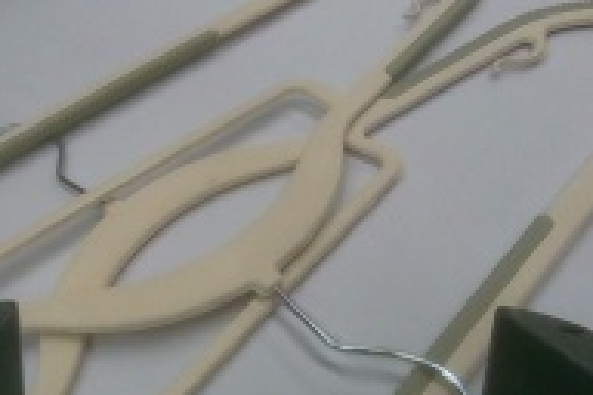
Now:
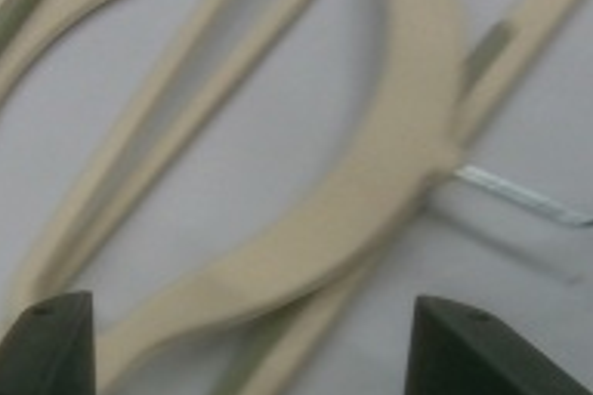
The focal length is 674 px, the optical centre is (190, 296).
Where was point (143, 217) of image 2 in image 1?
[244, 356]
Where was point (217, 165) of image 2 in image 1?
[307, 317]
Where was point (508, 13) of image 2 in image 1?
[547, 210]
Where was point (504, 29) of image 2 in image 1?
[544, 222]
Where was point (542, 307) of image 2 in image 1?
out of view
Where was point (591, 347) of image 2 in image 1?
out of view
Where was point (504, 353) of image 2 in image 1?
on the gripper
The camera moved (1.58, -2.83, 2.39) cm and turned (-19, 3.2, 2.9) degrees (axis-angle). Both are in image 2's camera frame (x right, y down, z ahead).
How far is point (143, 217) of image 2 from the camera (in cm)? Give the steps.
Match in image 1: (244, 356)
Lens distortion: small
With the camera's turn undone = (244, 356) rotated by (19, -3.2, -2.9) degrees = (204, 127)
Shift in y = 127 - 217 = -90 px
Pixels from centre = 127 - 296 = -169 px
Depth = (focal length * move down - pixels from centre * move ahead) / shift = (674 * (-2.83) - (-169) * 2.39) / (-90) = (-1907.42 - (-403.91)) / (-90) = -1503.51 / (-90) = 16.7 cm
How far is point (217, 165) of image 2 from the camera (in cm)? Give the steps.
Match in image 1: (307, 317)
Lens distortion: small
With the camera's turn undone = (307, 317) rotated by (19, -3.2, -2.9) degrees = (268, 83)
Shift in y = 83 - 165 = -82 px
Pixels from centre = 83 - 296 = -213 px
Depth = (focal length * move down - pixels from centre * move ahead) / shift = (674 * (-2.83) - (-213) * 2.39) / (-82) = (-1907.42 - (-509.07)) / (-82) = -1398.35 / (-82) = 17.1 cm
